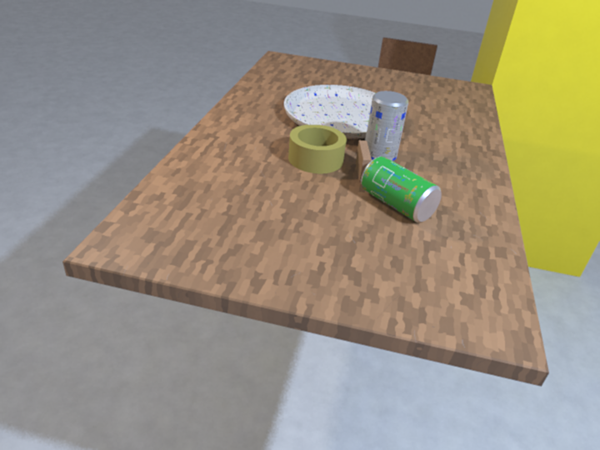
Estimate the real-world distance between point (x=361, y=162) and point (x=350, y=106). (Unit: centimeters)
31.4 centimetres
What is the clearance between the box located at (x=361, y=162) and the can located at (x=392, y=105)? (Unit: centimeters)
1.5 centimetres
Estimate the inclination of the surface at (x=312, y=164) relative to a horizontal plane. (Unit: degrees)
90°
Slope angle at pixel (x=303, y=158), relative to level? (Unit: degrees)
90°
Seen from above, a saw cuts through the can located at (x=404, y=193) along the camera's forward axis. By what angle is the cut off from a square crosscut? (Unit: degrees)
49°
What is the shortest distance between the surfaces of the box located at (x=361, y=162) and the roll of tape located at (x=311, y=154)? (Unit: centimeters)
2.4 centimetres
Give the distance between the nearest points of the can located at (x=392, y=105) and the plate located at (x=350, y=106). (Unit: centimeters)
1.9 centimetres
